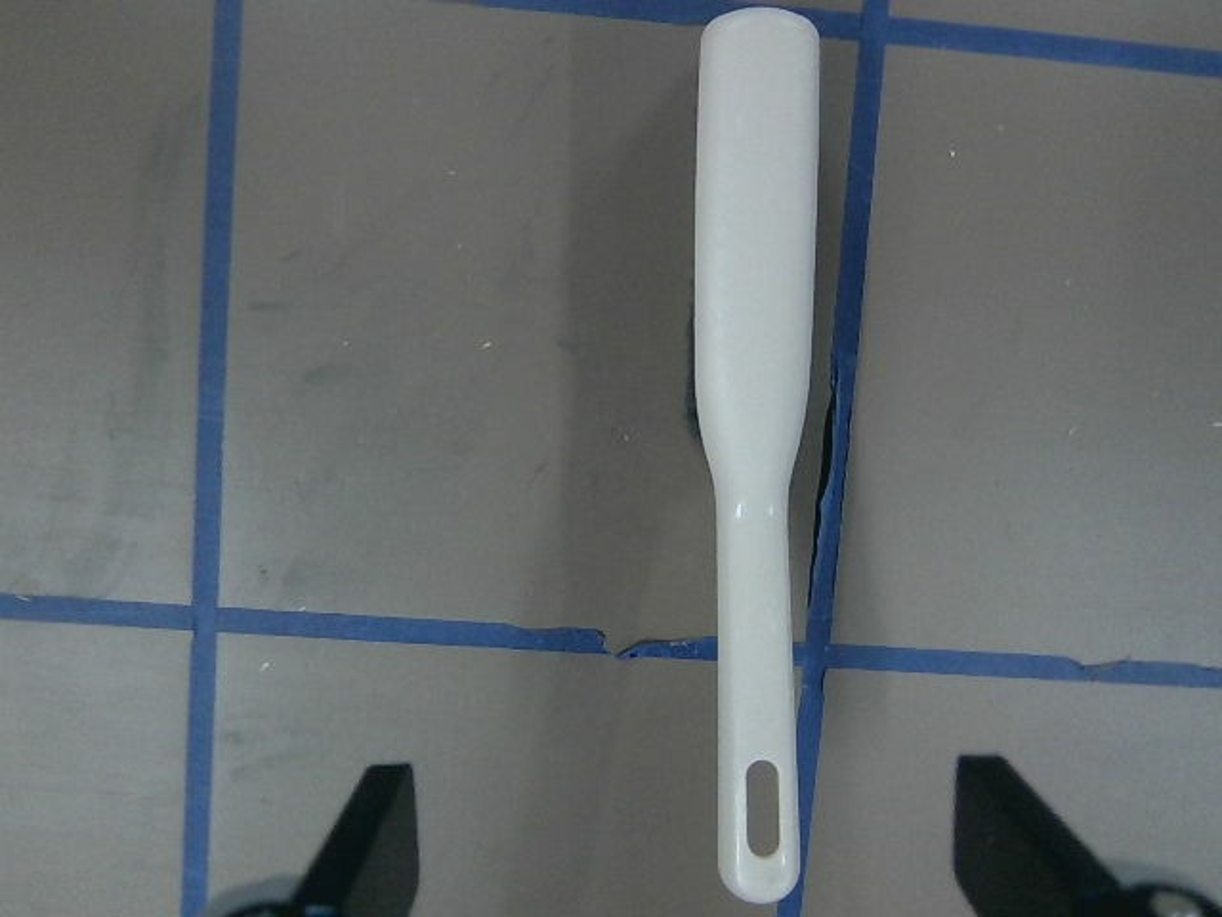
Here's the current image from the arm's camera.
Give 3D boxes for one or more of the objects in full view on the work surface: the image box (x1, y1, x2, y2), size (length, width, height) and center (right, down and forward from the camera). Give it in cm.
1. white plastic spatula: [695, 8, 819, 902]; [26.9, 3.8, 8.8]; [4.4, -0.8, 29.3] cm

